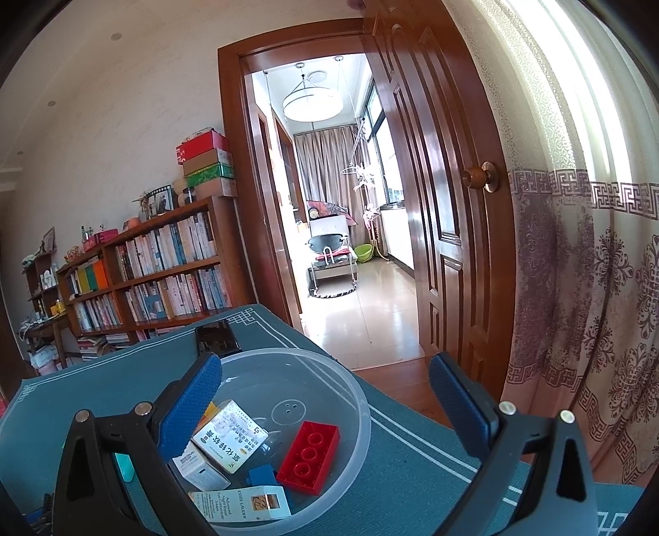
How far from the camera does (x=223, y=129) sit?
3.484 ft

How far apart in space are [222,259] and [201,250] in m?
0.161

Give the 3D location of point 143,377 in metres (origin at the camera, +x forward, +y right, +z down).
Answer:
(0.334, -0.314, 0.166)

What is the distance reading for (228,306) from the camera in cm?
113.8

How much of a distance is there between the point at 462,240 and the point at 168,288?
4.289 feet

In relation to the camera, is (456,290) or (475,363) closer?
(475,363)

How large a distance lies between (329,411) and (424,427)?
0.095m

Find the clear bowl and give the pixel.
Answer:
[363,412]

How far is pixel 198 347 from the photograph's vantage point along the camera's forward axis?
412 millimetres

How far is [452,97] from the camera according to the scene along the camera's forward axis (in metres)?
0.480

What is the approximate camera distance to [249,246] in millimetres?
1219

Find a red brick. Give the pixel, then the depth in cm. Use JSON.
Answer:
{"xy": [309, 457], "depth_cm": 16.9}

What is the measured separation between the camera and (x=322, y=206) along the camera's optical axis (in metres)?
4.688

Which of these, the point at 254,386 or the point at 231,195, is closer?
the point at 254,386

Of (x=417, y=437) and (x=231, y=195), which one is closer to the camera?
(x=417, y=437)

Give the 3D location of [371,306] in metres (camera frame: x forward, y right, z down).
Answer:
(2.482, 0.460, 0.247)

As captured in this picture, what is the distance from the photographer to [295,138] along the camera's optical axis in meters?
4.470

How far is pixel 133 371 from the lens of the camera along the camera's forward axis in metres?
0.353

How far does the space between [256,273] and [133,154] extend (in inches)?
44.77
